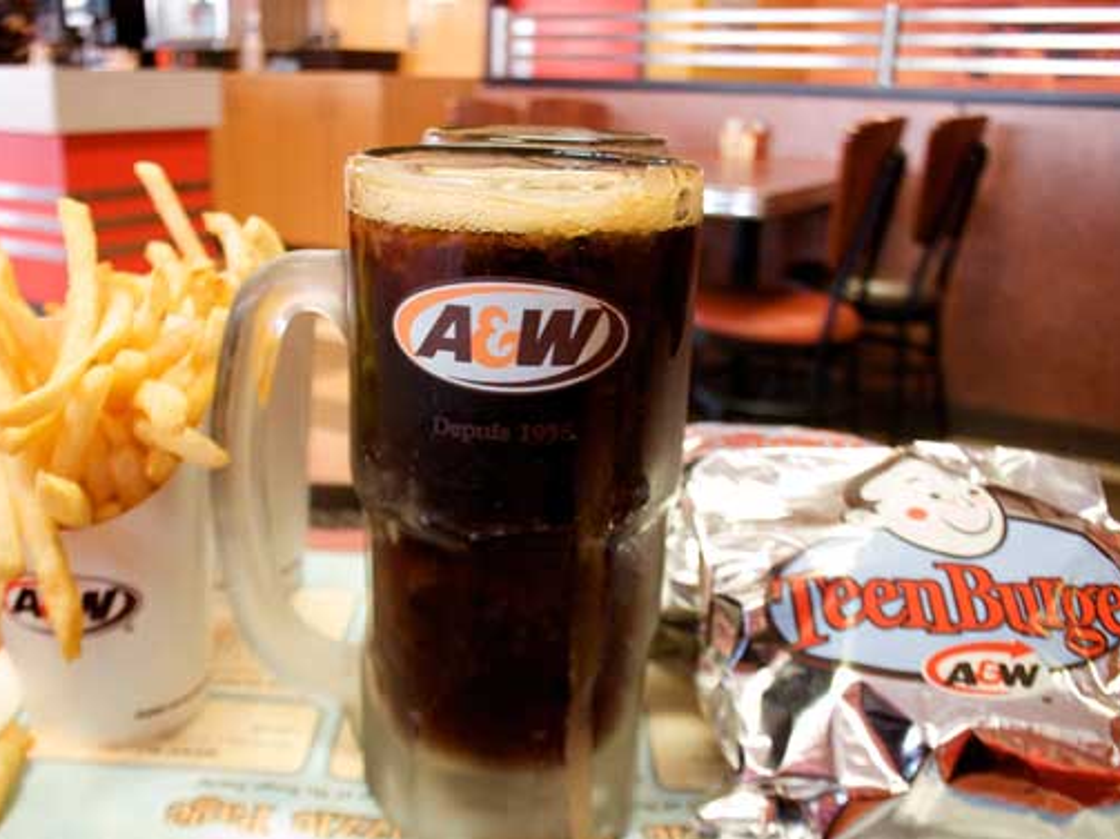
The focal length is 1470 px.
The z-distance from the camera to the glass beer mug at <482, 479> is 31 cm.
